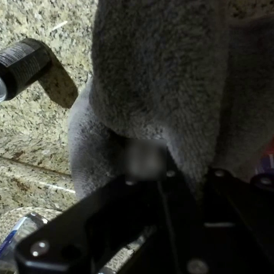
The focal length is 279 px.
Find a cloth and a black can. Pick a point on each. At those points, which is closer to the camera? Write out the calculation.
Cloth: pixel (157, 68), depth ≈ 14.7 cm
Black can: pixel (13, 68), depth ≈ 39.4 cm
Comparison: 14.7 < 39.4
Closer: cloth
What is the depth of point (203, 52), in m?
0.14
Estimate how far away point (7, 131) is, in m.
0.63
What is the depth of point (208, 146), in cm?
13.9
